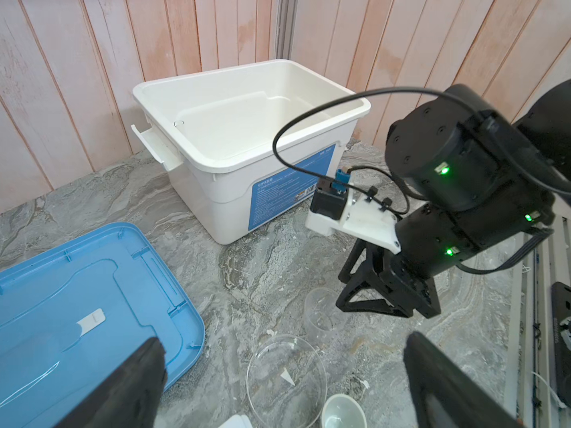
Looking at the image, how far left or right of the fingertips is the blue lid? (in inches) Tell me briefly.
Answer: Something like 11.7in to the left.
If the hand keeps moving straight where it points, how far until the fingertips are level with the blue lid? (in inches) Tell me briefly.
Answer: About 5.5in, forward only.
